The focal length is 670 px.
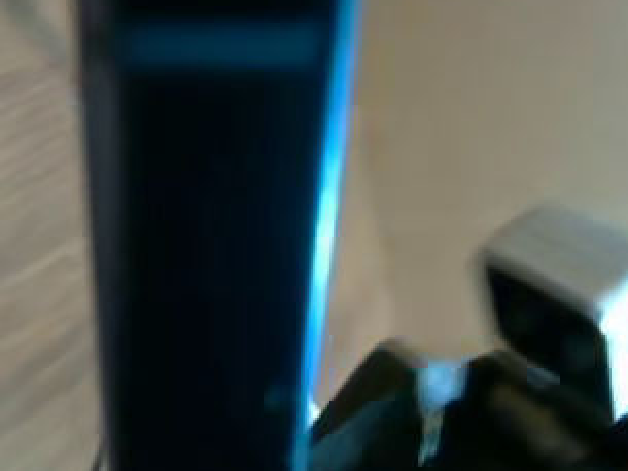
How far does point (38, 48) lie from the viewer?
17.05 inches

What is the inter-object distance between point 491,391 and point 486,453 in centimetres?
2.1

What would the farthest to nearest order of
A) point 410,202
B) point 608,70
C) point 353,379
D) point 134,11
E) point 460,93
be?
point 410,202
point 460,93
point 608,70
point 353,379
point 134,11

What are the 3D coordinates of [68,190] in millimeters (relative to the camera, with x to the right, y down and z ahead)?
(-171, -32, 449)

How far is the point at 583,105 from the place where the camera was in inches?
34.14

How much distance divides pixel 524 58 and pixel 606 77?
0.303 feet

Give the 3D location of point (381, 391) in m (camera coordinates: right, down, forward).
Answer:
(0.021, 0.049, 0.214)

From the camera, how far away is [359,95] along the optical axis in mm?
961

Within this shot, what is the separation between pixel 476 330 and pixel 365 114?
35.8cm

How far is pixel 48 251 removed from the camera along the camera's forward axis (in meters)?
0.426

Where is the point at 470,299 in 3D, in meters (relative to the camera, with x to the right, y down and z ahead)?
(0.221, 0.094, 1.019)

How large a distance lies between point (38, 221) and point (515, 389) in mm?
321

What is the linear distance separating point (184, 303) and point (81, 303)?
17.03 inches

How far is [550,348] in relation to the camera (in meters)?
0.184

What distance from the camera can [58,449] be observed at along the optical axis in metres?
0.421

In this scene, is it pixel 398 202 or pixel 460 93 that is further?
pixel 398 202

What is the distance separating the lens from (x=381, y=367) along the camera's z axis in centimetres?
22.2

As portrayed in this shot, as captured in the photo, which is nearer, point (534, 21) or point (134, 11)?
point (134, 11)

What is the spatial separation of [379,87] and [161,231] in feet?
3.042

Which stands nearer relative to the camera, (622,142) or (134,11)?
(134,11)

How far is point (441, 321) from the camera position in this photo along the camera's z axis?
1.050 meters

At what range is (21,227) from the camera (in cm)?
40.7

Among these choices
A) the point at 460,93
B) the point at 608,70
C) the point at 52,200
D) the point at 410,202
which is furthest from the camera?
the point at 410,202
